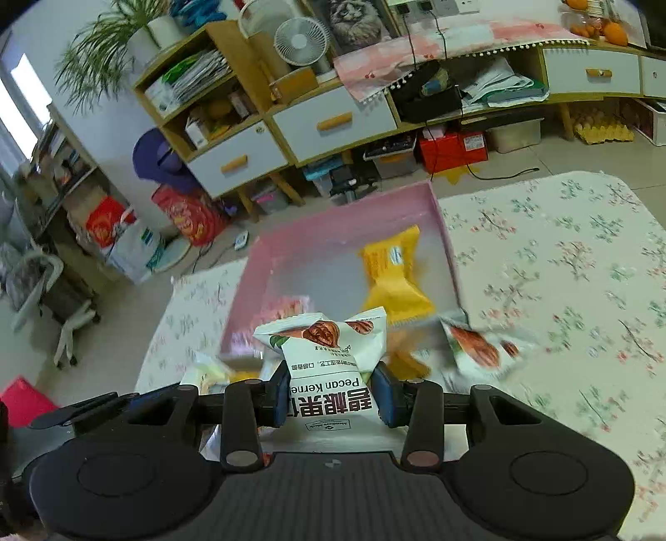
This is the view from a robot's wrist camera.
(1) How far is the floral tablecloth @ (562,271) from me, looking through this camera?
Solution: roughly 9.6 inches
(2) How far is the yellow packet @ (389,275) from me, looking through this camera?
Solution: roughly 10.5 inches
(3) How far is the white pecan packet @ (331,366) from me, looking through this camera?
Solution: roughly 4.7 inches
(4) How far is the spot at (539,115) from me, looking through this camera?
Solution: roughly 29.2 inches
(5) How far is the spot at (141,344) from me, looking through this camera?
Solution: roughly 45.3 inches
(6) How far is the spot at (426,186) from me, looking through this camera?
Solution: roughly 13.4 inches
